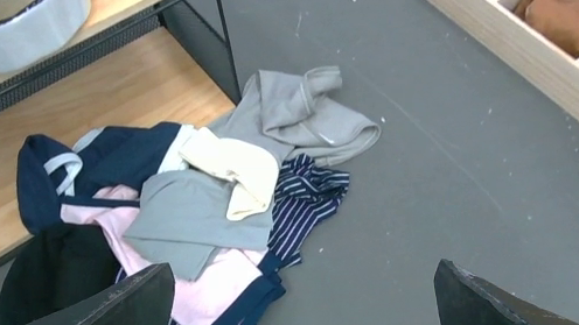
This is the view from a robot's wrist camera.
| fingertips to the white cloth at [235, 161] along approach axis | 8.4in |
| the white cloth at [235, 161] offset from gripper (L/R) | 2.3in to the left |
